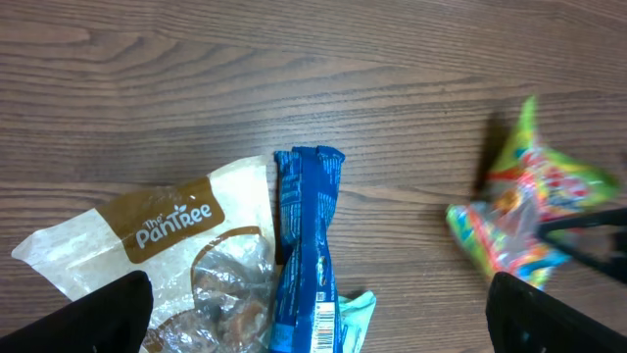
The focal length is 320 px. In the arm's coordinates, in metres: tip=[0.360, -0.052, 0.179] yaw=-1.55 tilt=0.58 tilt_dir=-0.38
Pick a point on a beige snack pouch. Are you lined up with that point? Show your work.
Beige snack pouch: pixel (188, 231)
Where the gripper would land: (262, 235)
Error right in the image ≈ -0.054 m
Error up in the image ≈ 0.004 m
Image right, in the arm's axes = (cos(yaw), sin(yaw)) = (cos(-1.55), sin(-1.55)) = (0.021, -1.000)
Image up, in the arm's axes = (-sin(yaw), cos(yaw)) = (1.000, 0.021)
Move = error right · image right + error up · image up = -0.054 · (0.021, -1.000) + 0.004 · (1.000, 0.021) = (0.003, 0.054) m
Goal = tip + move = (0.360, -0.052) + (0.003, 0.054) = (0.363, 0.002) m
Distance to move = √(0.003² + 0.054²) = 0.054 m
Lined up (within 0.02 m)? 0.054 ≥ 0.02, so no
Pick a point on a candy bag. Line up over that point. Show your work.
Candy bag: pixel (543, 186)
Where the gripper would land: (262, 235)
Error right in the image ≈ 0.264 m
Error up in the image ≈ 0.043 m
Image right, in the arm's axes = (cos(yaw), sin(yaw)) = (cos(-1.55), sin(-1.55)) = (0.021, -1.000)
Image up, in the arm's axes = (-sin(yaw), cos(yaw)) = (1.000, 0.021)
Move = error right · image right + error up · image up = 0.264 · (0.021, -1.000) + 0.043 · (1.000, 0.021) = (0.049, -0.263) m
Goal = tip + move = (0.360, -0.052) + (0.049, -0.263) = (0.409, -0.315) m
Distance to move = √(0.049² + (-0.263)²) = 0.268 m
Lined up before the move (within 0.02 m)? 0.268 ≥ 0.02, so no
